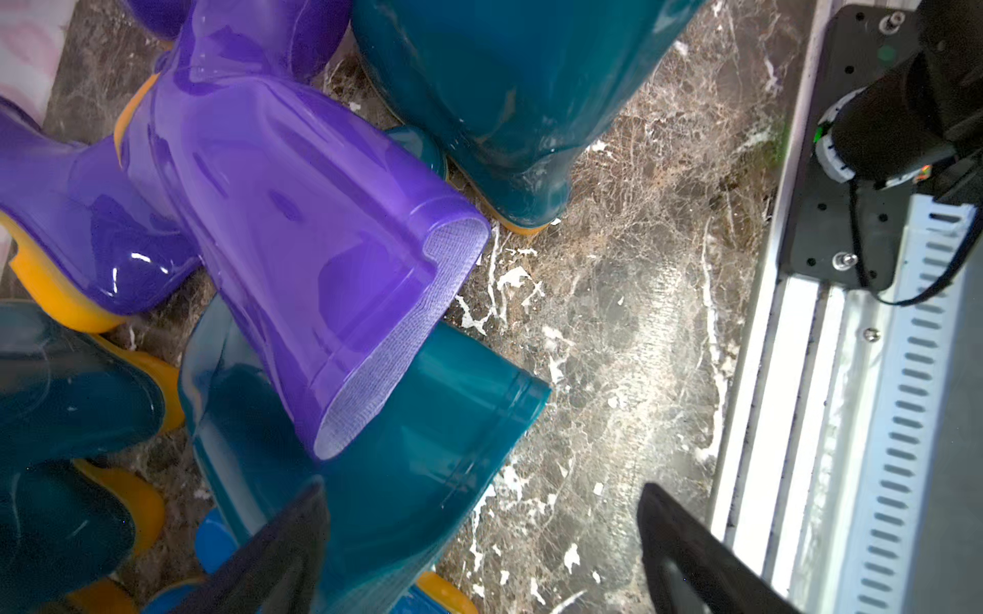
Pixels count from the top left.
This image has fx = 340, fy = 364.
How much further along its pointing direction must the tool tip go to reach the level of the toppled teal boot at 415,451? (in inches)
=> 2.8
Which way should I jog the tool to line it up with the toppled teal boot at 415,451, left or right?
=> left
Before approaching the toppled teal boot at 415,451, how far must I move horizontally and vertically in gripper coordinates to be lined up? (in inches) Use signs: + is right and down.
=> (-1.4, 2.5)
